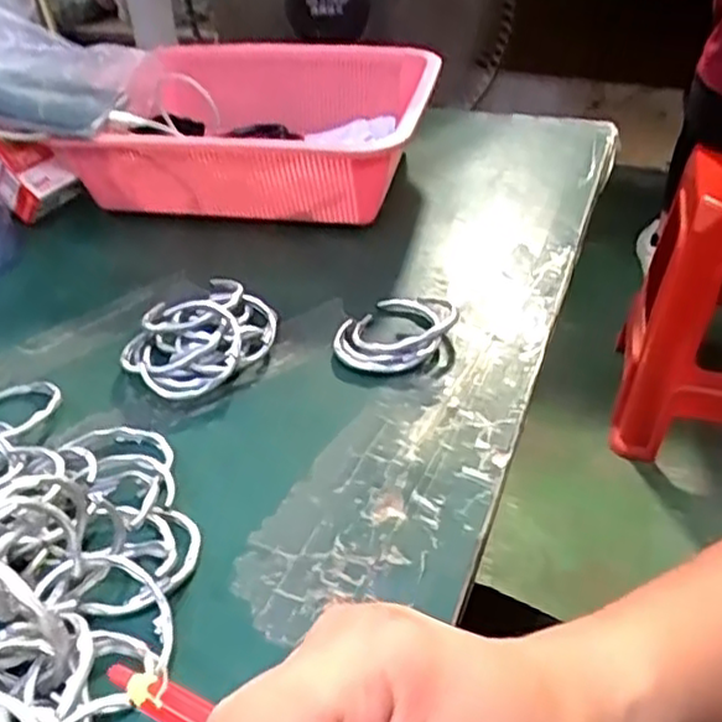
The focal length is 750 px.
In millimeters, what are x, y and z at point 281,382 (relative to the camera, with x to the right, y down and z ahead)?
(-48, 13, 456)

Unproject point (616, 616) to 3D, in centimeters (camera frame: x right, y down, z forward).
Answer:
(8.8, 8.8, 26.3)

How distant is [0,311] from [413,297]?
0.296 metres

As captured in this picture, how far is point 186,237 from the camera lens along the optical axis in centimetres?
59.2

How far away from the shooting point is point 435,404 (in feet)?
1.420

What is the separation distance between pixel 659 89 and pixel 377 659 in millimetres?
2103

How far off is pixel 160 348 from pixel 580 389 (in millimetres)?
1313

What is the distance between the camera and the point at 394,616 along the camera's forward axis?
0.598 feet

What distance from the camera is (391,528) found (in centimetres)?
36.5

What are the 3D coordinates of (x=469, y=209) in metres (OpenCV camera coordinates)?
(0.085, -0.118, 0.591)

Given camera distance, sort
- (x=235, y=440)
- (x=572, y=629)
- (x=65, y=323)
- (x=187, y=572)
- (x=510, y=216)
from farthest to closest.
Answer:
(x=510, y=216), (x=65, y=323), (x=235, y=440), (x=187, y=572), (x=572, y=629)

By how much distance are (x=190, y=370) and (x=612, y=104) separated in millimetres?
1963

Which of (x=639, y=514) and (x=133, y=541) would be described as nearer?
(x=133, y=541)

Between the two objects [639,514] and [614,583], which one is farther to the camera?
[639,514]

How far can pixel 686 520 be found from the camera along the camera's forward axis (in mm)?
1242

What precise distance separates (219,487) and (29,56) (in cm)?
44.5

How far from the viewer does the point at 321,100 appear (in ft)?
2.285

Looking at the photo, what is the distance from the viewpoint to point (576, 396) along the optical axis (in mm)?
1643

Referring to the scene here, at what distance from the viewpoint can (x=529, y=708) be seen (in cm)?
18.6

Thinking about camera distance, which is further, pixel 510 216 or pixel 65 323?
pixel 510 216

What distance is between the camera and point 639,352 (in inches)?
52.59

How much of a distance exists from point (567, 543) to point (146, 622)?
1.032m

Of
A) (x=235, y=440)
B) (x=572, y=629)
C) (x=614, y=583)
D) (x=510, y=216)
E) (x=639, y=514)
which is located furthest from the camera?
(x=639, y=514)
